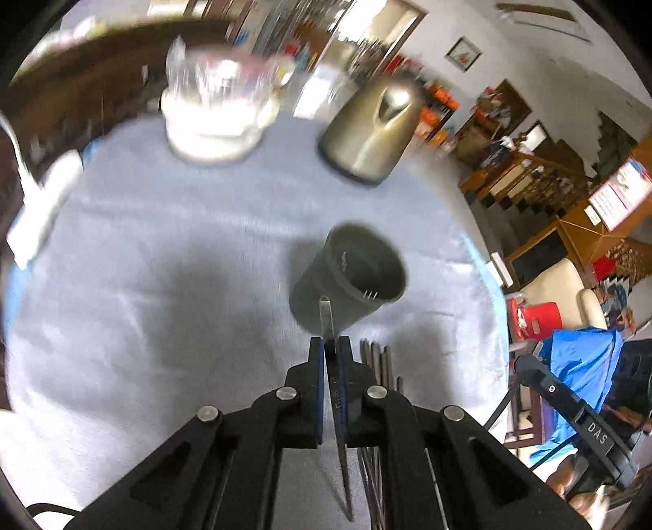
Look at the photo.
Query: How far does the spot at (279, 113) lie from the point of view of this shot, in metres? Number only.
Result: 0.49
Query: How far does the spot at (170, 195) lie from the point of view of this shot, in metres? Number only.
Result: 0.27
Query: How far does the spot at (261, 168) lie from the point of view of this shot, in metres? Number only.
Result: 0.37
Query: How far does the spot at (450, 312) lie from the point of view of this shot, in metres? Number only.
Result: 0.40
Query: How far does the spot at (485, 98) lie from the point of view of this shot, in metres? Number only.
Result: 2.92
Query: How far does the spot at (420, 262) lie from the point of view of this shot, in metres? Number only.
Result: 0.43
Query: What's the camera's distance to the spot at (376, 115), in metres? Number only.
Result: 0.36
